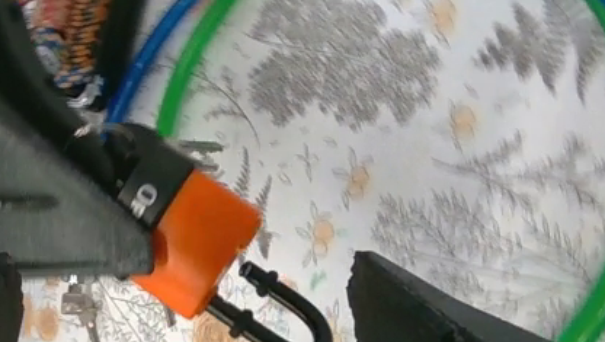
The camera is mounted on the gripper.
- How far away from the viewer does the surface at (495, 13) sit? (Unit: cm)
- roughly 33.1cm
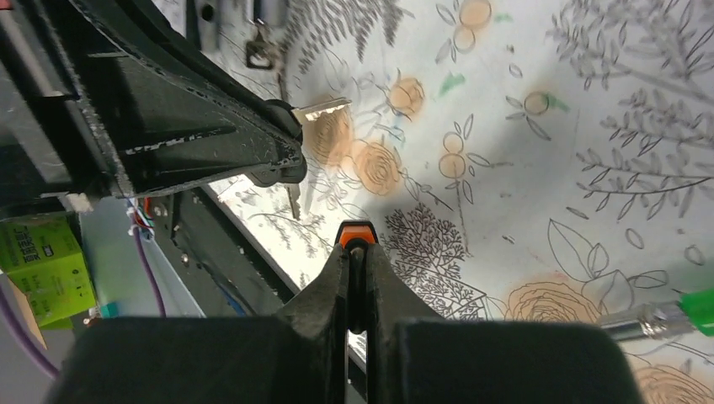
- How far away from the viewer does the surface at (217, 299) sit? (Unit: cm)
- roughly 34.8cm
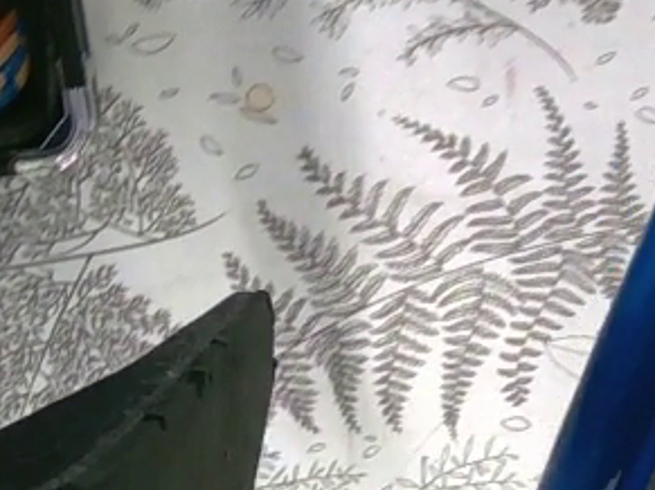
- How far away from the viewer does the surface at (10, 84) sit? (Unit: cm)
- roughly 23.8cm
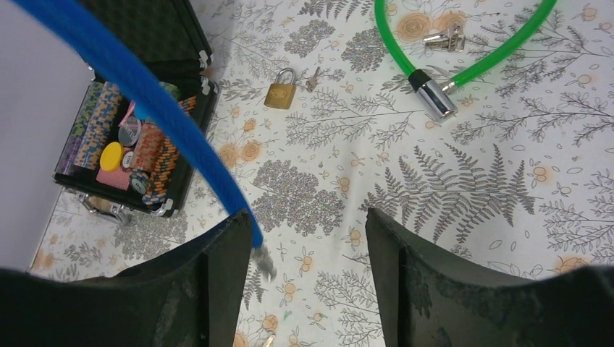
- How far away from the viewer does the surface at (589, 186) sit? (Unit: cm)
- roughly 25.8cm
